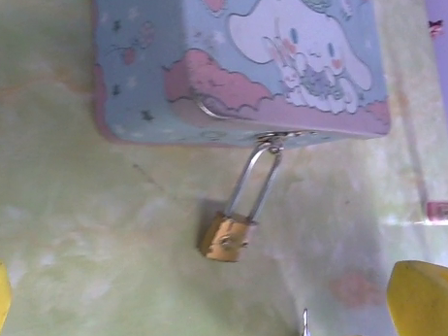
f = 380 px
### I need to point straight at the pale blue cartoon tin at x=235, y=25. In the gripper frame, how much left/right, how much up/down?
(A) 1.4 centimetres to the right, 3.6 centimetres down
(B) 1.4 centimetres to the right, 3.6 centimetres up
B

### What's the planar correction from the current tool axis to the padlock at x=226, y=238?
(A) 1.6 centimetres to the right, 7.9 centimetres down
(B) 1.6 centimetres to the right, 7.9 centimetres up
A

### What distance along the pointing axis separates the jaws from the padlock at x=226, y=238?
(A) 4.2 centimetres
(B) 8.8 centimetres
B

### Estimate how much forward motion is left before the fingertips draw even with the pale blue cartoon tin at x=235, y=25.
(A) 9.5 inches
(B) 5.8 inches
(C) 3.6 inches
C

